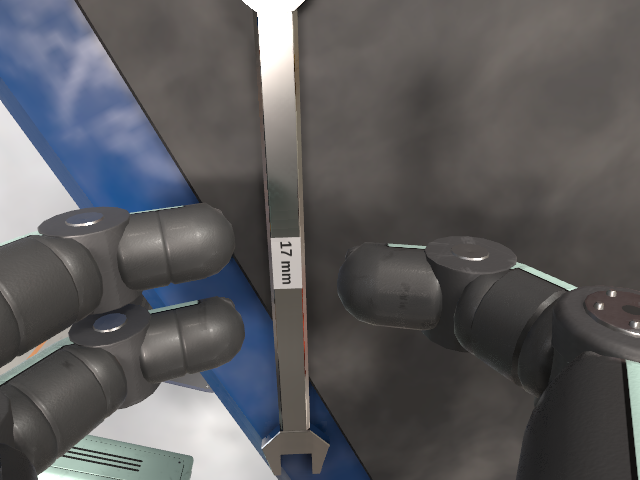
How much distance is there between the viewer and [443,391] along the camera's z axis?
233mm

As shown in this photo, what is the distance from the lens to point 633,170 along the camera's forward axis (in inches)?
7.56

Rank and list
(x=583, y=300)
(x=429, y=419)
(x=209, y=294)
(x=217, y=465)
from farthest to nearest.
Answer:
(x=217, y=465), (x=429, y=419), (x=209, y=294), (x=583, y=300)

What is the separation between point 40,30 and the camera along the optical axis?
164 mm

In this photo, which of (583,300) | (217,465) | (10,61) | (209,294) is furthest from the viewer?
(217,465)

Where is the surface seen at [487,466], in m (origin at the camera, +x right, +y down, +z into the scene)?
(0.093, 0.126, 0.255)

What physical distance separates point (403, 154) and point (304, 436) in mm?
148

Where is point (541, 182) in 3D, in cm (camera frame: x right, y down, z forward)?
(9.2, -2.4, 19.2)

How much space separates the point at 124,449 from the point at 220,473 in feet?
5.021

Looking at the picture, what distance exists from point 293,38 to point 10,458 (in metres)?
0.143

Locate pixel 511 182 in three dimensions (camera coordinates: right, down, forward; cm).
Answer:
(8.0, -2.4, 19.1)

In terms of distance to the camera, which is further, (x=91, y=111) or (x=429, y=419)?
(x=429, y=419)

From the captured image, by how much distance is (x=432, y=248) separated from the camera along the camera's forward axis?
0.419 ft

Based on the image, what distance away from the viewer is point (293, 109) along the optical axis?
17.0 centimetres

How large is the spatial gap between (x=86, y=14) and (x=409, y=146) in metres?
0.126

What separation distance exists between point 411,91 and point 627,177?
3.97 inches

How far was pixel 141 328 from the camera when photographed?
0.406ft

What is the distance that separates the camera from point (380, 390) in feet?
0.756

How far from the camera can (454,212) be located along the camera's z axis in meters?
0.195

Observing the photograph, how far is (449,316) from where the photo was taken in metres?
0.121

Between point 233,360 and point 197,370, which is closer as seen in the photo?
point 197,370

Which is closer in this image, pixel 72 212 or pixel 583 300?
pixel 583 300

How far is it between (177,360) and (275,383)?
4.39 inches
